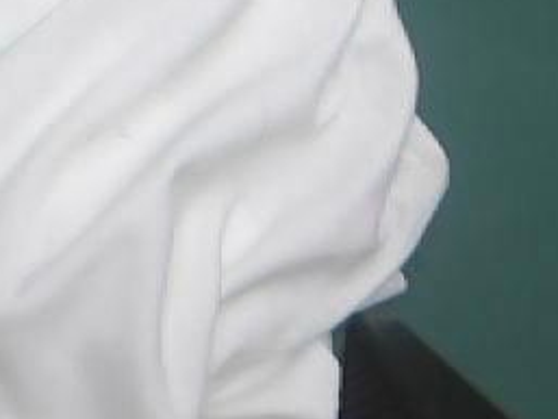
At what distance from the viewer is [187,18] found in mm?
354

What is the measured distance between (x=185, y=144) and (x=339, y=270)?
67mm

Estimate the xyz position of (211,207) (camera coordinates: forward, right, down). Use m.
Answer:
(0.348, -0.022, -0.001)

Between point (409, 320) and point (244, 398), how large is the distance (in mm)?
63

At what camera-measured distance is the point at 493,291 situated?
0.38 metres

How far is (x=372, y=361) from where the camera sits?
4.36 inches

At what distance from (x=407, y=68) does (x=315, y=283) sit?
0.08 m

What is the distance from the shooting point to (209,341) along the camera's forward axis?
13.21 inches

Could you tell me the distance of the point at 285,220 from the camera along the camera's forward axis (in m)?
0.35

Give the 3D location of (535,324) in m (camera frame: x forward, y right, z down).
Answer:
(0.378, 0.083, 0.037)

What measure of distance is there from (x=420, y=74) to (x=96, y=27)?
0.380 feet

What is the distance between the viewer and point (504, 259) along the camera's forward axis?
1.245 ft

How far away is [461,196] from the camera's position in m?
0.38

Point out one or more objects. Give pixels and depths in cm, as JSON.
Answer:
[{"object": "rumpled T-shirt", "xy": [103, 72], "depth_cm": 34.4}]

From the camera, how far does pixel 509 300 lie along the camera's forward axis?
37.8cm
